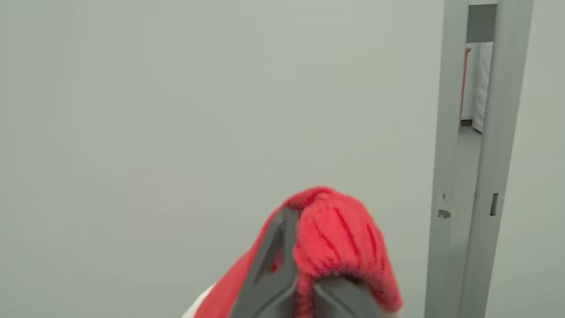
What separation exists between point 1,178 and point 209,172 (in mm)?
271

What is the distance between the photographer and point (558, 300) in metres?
0.610

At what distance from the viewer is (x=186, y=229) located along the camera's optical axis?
22.20 inches

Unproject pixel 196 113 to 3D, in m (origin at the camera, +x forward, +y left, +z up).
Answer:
(0.520, 0.105, 0.056)

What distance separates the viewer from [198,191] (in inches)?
21.61

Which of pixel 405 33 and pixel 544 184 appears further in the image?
pixel 544 184

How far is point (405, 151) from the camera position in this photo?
54.3cm

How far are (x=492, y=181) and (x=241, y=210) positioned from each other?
343 millimetres

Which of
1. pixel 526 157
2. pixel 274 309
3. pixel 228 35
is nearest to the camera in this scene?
pixel 274 309

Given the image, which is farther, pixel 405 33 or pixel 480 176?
pixel 480 176

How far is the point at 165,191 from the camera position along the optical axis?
0.548m

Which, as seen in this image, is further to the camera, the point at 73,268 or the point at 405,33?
the point at 73,268

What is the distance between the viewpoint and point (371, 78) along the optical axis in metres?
0.514

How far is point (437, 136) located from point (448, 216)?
0.119 meters

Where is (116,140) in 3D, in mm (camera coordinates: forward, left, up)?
(527, 207, 23)

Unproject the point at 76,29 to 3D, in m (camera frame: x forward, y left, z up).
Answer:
(0.487, 0.235, 0.148)

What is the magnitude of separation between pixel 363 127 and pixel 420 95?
0.080 m

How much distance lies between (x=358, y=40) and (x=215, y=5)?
17.0 cm

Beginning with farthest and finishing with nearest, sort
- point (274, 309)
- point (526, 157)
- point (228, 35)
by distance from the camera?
point (526, 157)
point (228, 35)
point (274, 309)

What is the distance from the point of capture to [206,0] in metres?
0.483

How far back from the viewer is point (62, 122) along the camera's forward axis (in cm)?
51.9

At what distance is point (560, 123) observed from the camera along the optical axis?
53.3 cm

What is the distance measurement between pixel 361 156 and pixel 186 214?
0.246m
